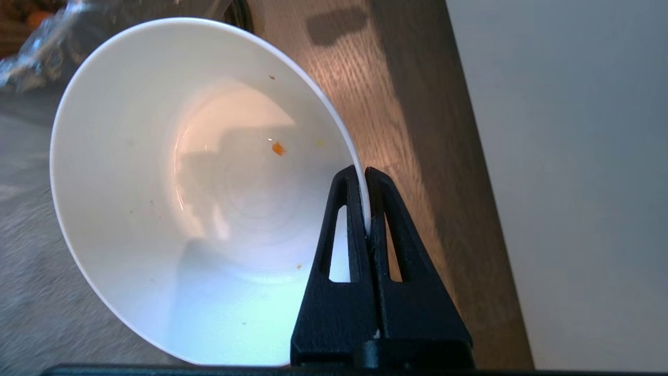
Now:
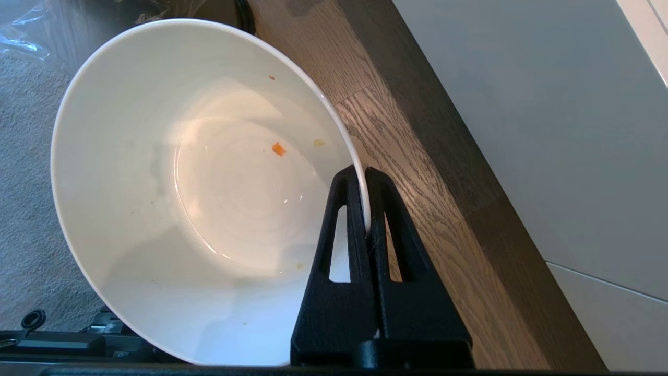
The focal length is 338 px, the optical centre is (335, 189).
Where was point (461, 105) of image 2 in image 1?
[513, 263]
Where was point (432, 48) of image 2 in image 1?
[501, 189]
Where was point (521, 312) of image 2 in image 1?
out of view
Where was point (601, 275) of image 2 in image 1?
out of view
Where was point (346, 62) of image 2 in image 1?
[370, 134]
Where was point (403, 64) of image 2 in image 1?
[441, 151]
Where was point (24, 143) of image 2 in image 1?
out of view
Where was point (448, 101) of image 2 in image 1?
[482, 207]
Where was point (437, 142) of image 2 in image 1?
[456, 255]
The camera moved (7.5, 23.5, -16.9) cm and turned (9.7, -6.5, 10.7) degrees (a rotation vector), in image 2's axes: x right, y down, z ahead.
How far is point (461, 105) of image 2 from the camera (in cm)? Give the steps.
In image 1: (513, 263)
Lens distortion: small
With the camera's turn undone = (513, 263) rotated by (-9.7, 6.5, -10.7) degrees = (593, 290)
Disparity in y = 290 - 105 = 185 px
Pixels from centre = 290 - 189 = 101 px
Depth = (focal length * move down - pixels from centre * move ahead) / disparity = (338 * 23.5 - 101 * (-16.9)) / 185 = (7943 - (-1706.9)) / 185 = 9649.9 / 185 = 52.2 cm
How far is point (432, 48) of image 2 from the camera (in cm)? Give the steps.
In image 1: (501, 189)
Lens distortion: small
With the camera's turn undone = (501, 189) rotated by (-9.7, 6.5, -10.7) degrees = (555, 211)
Disparity in y = 211 - 48 = 163 px
Pixels from centre = 211 - 189 = 22 px
Depth = (focal length * move down - pixels from centre * move ahead) / disparity = (338 * 23.5 - 22 * (-16.9)) / 163 = (7943 - (-371.8)) / 163 = 8314.8 / 163 = 51.0 cm
